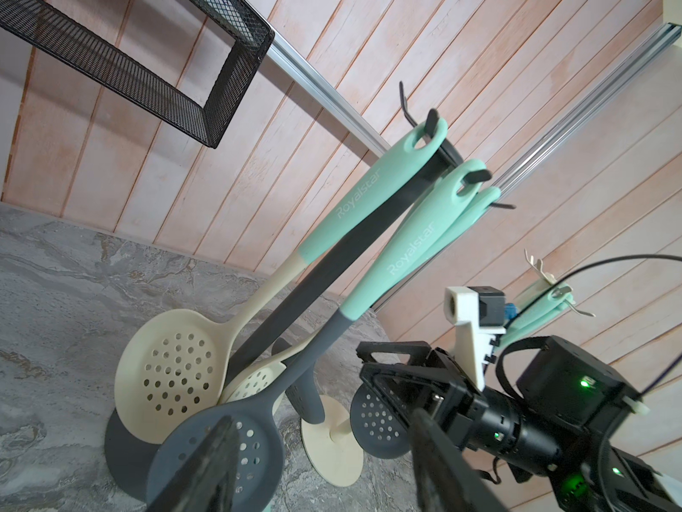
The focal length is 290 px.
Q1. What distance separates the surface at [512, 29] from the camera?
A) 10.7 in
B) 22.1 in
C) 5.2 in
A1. B)

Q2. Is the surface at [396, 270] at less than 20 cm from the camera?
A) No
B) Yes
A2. B)

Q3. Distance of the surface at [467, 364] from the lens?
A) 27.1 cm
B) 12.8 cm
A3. A)

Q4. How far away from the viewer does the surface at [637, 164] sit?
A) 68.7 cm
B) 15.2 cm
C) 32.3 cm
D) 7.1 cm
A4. A)

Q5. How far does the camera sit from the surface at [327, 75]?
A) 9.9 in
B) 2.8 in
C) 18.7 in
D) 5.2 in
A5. C)

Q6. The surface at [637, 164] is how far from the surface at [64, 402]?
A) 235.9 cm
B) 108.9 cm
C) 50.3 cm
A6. B)

